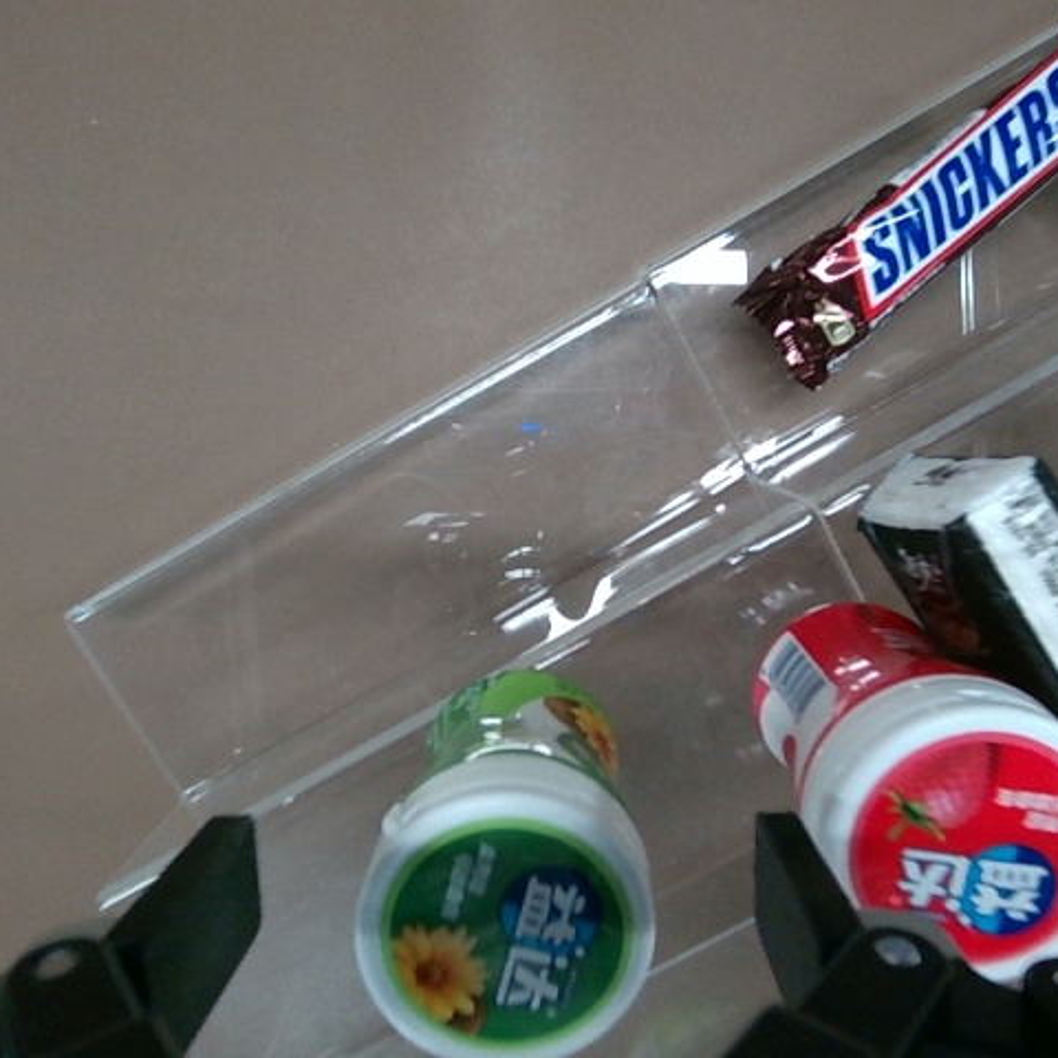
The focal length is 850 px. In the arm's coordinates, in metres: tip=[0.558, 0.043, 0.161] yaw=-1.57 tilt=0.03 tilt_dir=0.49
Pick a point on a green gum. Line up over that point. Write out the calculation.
Green gum: at (508, 891)
Going straight down, the gripper lands at: (514, 822)
Offset right in the picture ≈ -0.001 m
Offset up in the picture ≈ -0.011 m
Picture right, in the arm's axes = (cos(yaw), sin(yaw)) = (cos(-1.57), sin(-1.57)) = (0.001, -1.000)
Picture up, in the arm's axes = (-sin(yaw), cos(yaw)) = (1.000, 0.001)
Move = offset right × picture right + offset up × picture up = -0.001 × (0.001, -1.000) + (-0.011) × (1.000, 0.001) = (-0.011, 0.001) m
New position = tip + move = (0.558, 0.043) + (-0.011, 0.001) = (0.547, 0.044) m
Distance to move = √((-0.011)² + 0.001²) = 0.011 m
Lined up before the move (within 0.02 m)? 0.011 < 0.02, so yes
